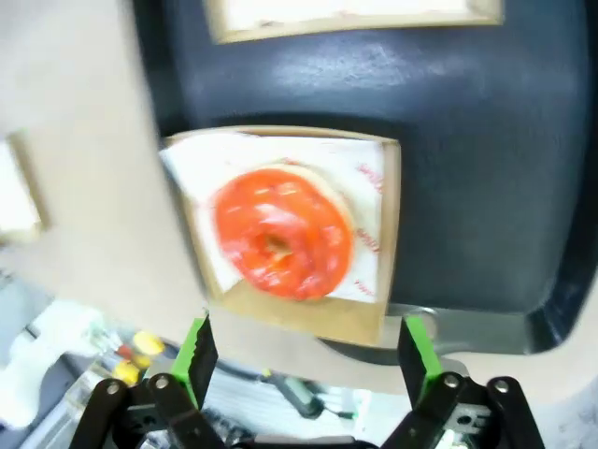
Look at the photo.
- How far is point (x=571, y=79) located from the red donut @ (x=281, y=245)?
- ~19.8 cm
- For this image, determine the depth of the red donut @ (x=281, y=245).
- ~20.4 cm
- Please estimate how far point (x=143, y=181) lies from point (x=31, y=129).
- ~19.4 cm
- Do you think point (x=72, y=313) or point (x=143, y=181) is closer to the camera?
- point (x=143, y=181)
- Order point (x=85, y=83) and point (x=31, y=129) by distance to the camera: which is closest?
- point (x=85, y=83)
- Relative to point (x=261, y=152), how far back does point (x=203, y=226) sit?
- ~4.4 cm
